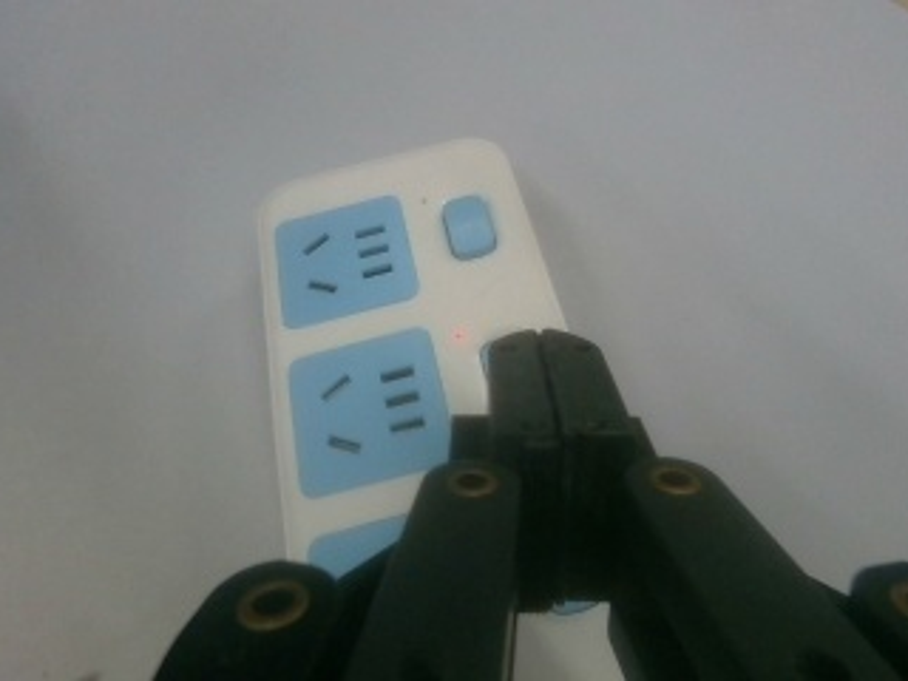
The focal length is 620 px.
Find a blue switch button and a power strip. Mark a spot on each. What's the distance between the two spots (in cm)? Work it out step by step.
Blue switch button: at (466, 211), depth: about 16.0 cm
Power strip: at (398, 248), depth: about 15.7 cm
Offset in the image plane: about 2.0 cm
Depth offset = 16.0 - 15.7 = 0.3 cm
Total distance = sqrt(offset in the image plane^2 + depth offset^2) = sqrt(2.0^2 + 0.3^2) = 2.0 cm
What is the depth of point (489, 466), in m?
0.07
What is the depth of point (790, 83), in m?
0.22
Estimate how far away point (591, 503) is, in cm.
8.0
